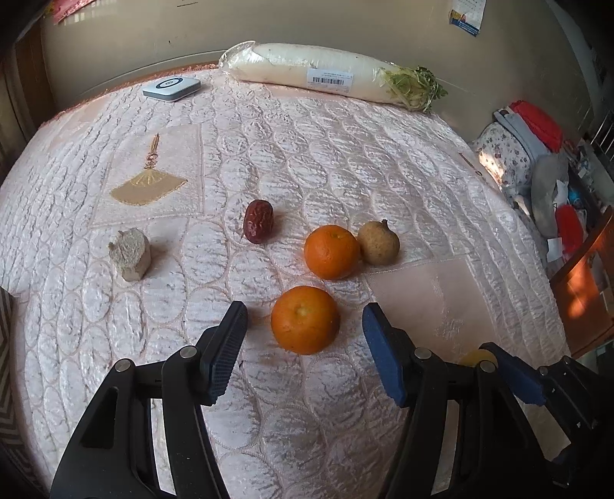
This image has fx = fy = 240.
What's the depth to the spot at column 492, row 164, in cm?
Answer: 83.3 centimetres.
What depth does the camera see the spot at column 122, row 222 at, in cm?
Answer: 14.0 centimetres.
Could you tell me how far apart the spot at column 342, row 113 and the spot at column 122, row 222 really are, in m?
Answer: 0.264 metres.
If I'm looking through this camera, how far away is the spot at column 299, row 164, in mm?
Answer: 193 millimetres.
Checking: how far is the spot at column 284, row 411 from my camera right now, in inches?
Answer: 4.0 inches.
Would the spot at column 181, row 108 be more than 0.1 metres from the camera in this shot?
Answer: Yes.
